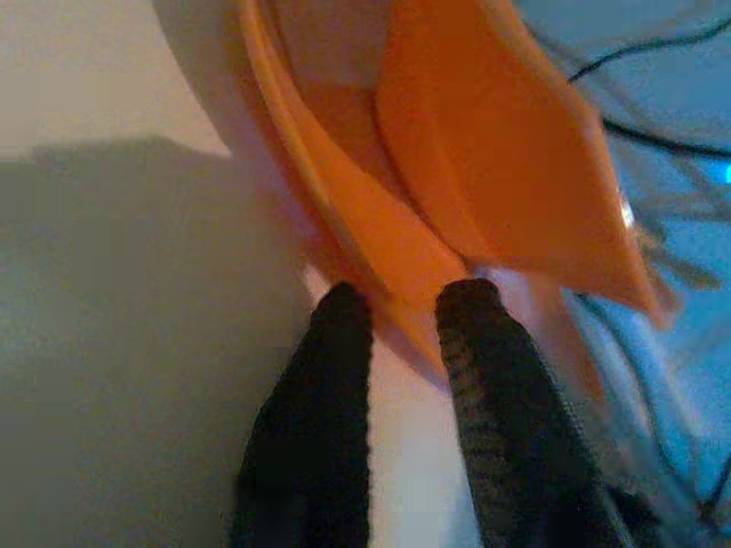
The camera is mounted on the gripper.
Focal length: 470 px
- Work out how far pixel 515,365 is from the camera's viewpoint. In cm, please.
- 7 centimeters
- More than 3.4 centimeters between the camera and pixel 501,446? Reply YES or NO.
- YES
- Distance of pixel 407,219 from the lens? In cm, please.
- 15 centimeters
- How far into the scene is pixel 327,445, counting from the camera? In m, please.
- 0.07 meters
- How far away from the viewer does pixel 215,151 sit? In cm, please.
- 9 centimeters
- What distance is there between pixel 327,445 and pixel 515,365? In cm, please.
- 3 centimeters
